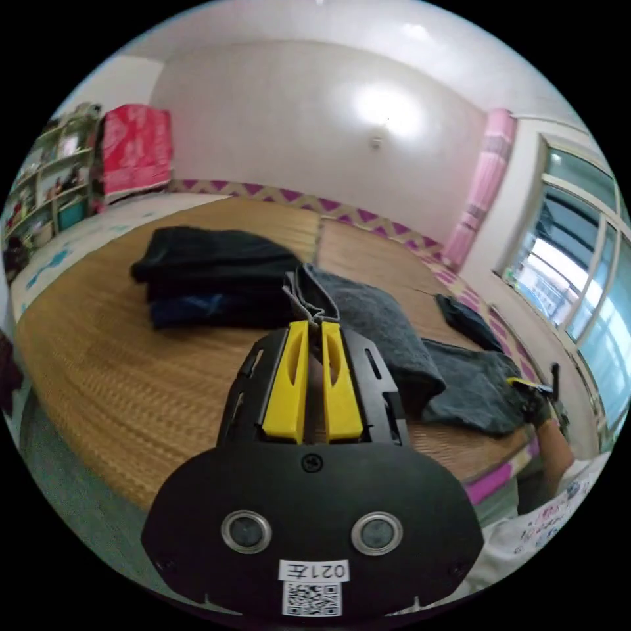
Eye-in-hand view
Input: If you stretched a string from the point at x=281, y=177 straight to the point at x=223, y=168, how long would it be? A rough figure will do. Reply in plain English.
Output: The distance of the point at x=281, y=177 from the point at x=223, y=168 is about 0.63 meters.
Input: Depth to the point at x=171, y=327, please. A rough figure will do. Reply in plain English.
Output: Along the camera's viewing axis, the point at x=171, y=327 is 0.28 meters out.
Input: nearer the camera? the point at x=448, y=323 or the point at x=223, y=168
Reply in plain English.
Output: Of the point at x=448, y=323 and the point at x=223, y=168, nearest the camera position is the point at x=448, y=323.
Input: camera to the point at x=281, y=177 distance pls
A rough figure will do. Reply in plain English.
Output: Along the camera's viewing axis, the point at x=281, y=177 is 1.48 meters out.
Input: The point at x=465, y=209 — depth? A rough figure will do. Reply in plain English.
Output: From where the picture was taken, the point at x=465, y=209 is about 1.38 meters away.
Input: For this image, is the point at x=259, y=267 less than 0.48 meters away from the camera? Answer yes or no.
Output: yes
Input: what depth is the point at x=467, y=378 at
A rough figure will do. Reply in plain English.
Output: The z-distance from the camera to the point at x=467, y=378 is 0.38 meters.
